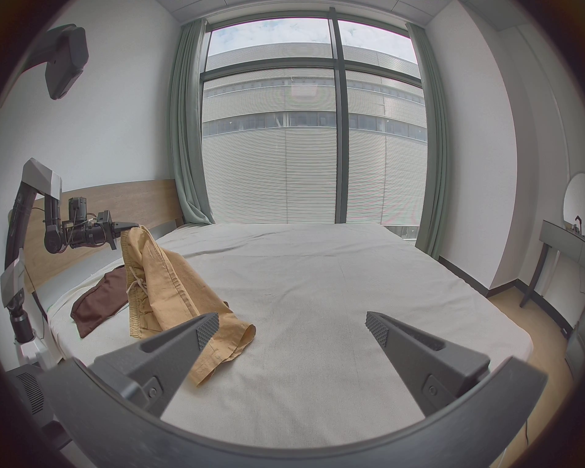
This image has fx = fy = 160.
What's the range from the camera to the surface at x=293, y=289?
0.545 m
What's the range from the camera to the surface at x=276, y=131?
1.325 m
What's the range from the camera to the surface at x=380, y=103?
1.146 m
